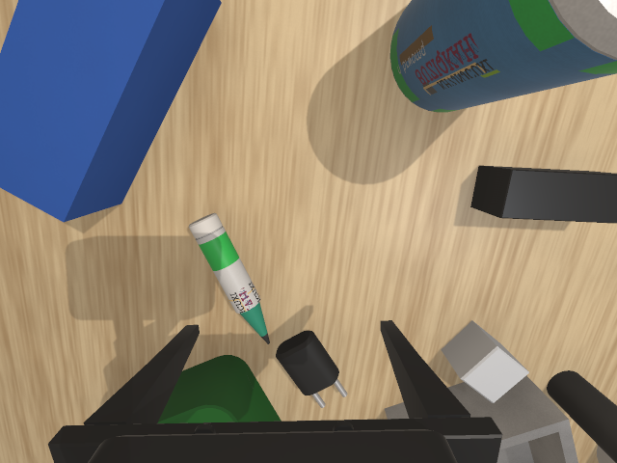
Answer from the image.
### Estimate how far from the lens the cylinder at column 586, row 408 is.
around 211mm

### Compute the norm of the vector from the cylinder at column 586, row 408 to the charger at column 308, row 365.
around 193mm

### Could you estimate how far the marker at column 229, row 271 is from the camera?
around 193mm

### what depth is the block at column 90, row 95 at
around 135mm

